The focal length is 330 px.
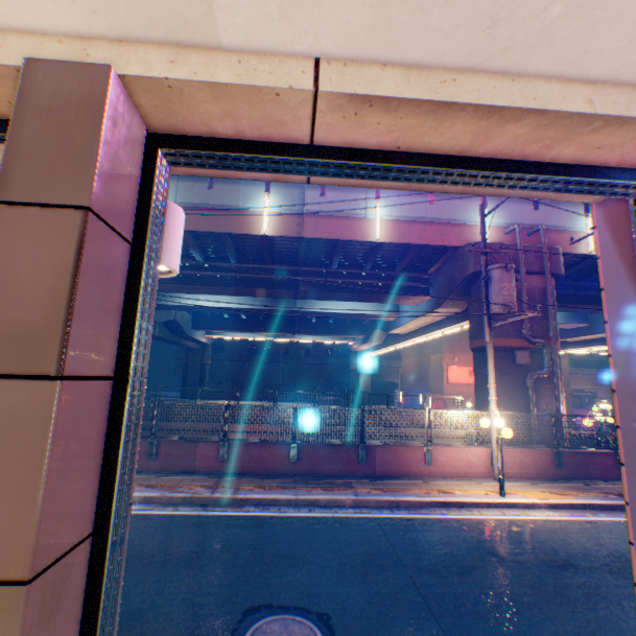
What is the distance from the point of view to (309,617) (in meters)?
4.72

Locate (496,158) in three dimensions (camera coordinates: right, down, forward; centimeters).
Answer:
(88, -79, 167)

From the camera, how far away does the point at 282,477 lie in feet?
34.8

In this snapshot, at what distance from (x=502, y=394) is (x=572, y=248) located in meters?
8.01

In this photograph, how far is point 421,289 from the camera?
18.5 meters

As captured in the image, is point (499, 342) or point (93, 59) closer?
point (93, 59)

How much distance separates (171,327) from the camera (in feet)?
101

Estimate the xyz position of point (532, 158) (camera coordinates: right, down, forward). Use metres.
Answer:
(1.05, -0.78, 1.67)

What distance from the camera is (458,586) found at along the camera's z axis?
5.63 m

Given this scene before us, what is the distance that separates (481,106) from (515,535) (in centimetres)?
943

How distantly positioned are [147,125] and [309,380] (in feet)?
178

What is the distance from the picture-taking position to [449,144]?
1589 millimetres

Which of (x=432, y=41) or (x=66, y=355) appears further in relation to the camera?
(x=432, y=41)

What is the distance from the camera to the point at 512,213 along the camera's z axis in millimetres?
15829

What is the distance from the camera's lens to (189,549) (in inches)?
252

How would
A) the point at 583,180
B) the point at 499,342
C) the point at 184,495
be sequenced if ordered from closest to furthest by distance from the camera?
the point at 583,180 < the point at 184,495 < the point at 499,342

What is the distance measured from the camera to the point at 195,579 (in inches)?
216

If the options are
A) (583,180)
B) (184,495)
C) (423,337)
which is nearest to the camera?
(583,180)

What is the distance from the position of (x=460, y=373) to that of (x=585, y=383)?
43.4 metres

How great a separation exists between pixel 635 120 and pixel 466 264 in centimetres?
1436

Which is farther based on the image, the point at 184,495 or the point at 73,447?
the point at 184,495

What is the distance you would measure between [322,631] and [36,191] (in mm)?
5840

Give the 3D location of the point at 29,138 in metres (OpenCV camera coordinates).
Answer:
(-1.00, -0.62, 1.15)
